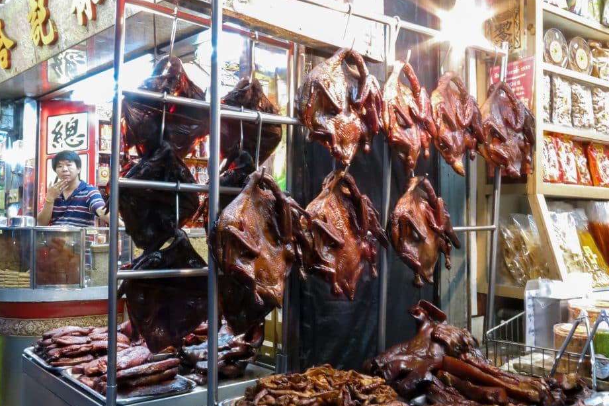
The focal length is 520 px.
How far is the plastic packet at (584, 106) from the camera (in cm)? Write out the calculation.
Edge pixels: (581, 85), (583, 128)
Real size ≈ 29.5 cm
Size in pixels = √((583 - 581)² + (128 - 85)²) = 43 px
Distance = focal length · real size / size in pixels = 520 · 29.5 / 43 = 356.7 cm
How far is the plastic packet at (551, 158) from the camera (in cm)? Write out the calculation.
Edge pixels: (550, 134), (552, 183)
Real size ≈ 31.5 cm
Size in pixels = √((552 - 550)² + (183 - 134)²) = 49 px
Distance = focal length · real size / size in pixels = 520 · 31.5 / 49 = 334.3 cm
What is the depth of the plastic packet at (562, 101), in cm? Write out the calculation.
Edge pixels: (560, 77), (561, 125)
Real size ≈ 31.4 cm
Size in pixels = √((561 - 560)² + (125 - 77)²) = 48 px
Distance = focal length · real size / size in pixels = 520 · 31.4 / 48 = 340.2 cm
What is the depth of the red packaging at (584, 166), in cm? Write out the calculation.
Edge pixels: (579, 141), (585, 185)
Real size ≈ 30.7 cm
Size in pixels = √((585 - 579)² + (185 - 141)²) = 44 px
Distance = focal length · real size / size in pixels = 520 · 30.7 / 44 = 362.8 cm
